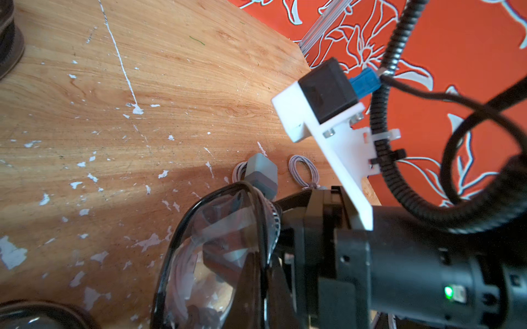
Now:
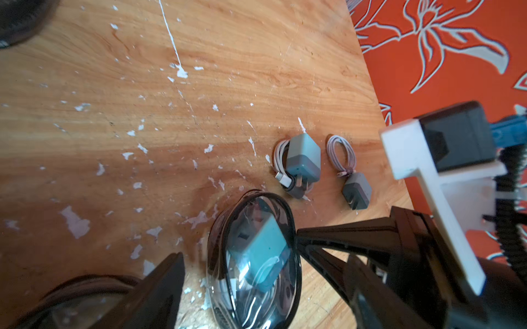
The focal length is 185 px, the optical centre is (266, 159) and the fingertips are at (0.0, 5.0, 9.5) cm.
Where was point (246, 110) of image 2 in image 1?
[202, 138]
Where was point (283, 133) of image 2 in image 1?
[242, 156]
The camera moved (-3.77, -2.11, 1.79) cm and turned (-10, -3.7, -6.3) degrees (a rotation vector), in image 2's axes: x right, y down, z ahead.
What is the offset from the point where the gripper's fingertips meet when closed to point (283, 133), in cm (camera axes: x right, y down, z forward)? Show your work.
Match in image 1: (242, 156)
Lens distortion: small
Corrected for the turn = (242, 156) rotated by (10, 3.7, 6.3) degrees = (256, 121)
Parallax in x = 256 - 283 = -27 px
Pixels from centre = 256 - 266 = -10 px
Depth = (focal length * move right - pixels from centre * move ahead) / parallax = (185 * (-3.77) - (-10) * 1.79) / (-27) = (-697.45 - (-17.9)) / (-27) = -679.55 / (-27) = 25.2 cm
Right of the camera ≈ 2.3 cm
Down from the camera ≈ -3.3 cm
From the fingertips = (right, down, depth) - fingertips = (2.3, -3.3, 25.2) - (0.0, 5.0, 9.5) = (2.3, -8.3, 15.7) cm
Between the fingers? no
